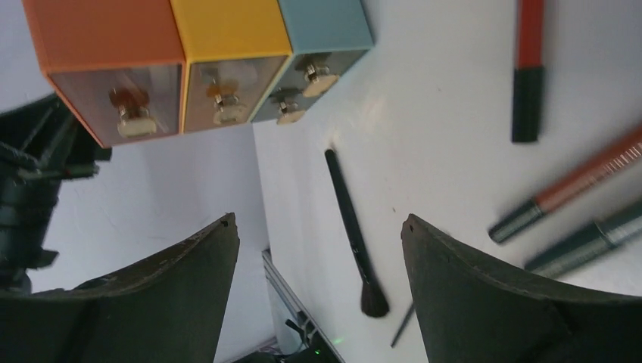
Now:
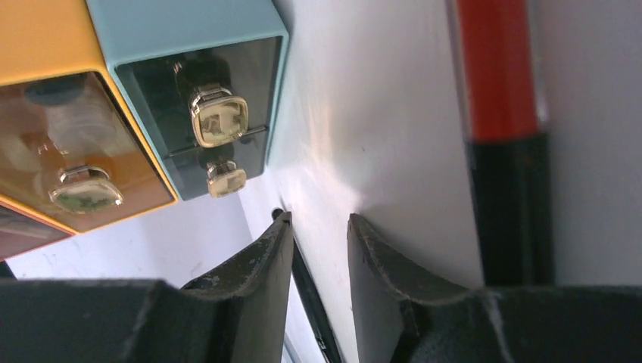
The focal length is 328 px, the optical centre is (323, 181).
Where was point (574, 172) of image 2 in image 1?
[558, 83]
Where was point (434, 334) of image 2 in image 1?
on the gripper
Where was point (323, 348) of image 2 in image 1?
[356, 252]
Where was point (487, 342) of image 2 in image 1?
on the gripper
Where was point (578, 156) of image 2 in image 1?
[560, 77]
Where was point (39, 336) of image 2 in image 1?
on the gripper
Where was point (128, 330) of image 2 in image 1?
on the gripper
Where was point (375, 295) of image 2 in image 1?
on the gripper
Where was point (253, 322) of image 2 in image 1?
on the gripper
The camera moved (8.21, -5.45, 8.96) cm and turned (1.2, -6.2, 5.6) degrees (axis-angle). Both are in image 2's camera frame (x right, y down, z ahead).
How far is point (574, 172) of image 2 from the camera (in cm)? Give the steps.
In image 1: (558, 83)
Lens distortion: small
Corrected for the turn = (558, 83) rotated by (-1.2, 6.2, -5.6) degrees = (603, 56)
Disparity in y = 56 - 172 = -116 px
Pixels from centre = 56 - 181 = -125 px
Depth = (focal length * move down - pixels from centre * move ahead) / disparity = (328 * (-5.45) - (-125) * 8.96) / (-116) = (-1787.6 - (-1120)) / (-116) = -667.6 / (-116) = 5.8 cm
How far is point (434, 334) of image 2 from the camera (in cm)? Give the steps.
In image 1: it moves with the camera, so can't triangulate
Depth ≈ 4.6 cm
